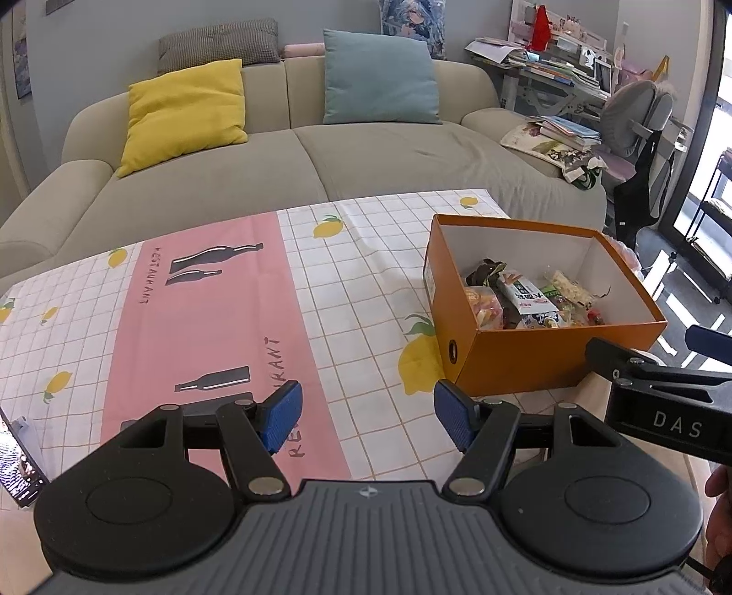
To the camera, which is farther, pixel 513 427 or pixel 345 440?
pixel 345 440

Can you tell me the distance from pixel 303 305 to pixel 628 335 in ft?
1.42

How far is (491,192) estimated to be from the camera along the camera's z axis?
0.85 metres

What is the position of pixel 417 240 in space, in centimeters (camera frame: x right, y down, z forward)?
(8.9, -11.9, 60.0)

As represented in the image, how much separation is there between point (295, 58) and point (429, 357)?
1308mm

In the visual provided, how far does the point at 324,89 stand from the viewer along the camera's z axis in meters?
1.11

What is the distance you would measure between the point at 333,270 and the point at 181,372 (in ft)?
0.89

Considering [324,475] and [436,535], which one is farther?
[324,475]

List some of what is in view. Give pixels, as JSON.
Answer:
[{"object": "dark phone", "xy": [18, 462]}]

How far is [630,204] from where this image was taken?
3.413 feet

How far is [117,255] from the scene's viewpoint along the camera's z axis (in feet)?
1.81

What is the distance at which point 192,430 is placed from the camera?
3.30 inches

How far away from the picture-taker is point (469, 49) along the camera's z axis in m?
1.28

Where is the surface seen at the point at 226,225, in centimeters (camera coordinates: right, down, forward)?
(-27.8, -16.0, 62.0)

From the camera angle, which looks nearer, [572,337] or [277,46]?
[572,337]

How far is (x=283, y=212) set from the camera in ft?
2.15

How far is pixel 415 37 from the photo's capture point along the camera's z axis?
1.14 metres

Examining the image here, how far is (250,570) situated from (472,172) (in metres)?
0.95
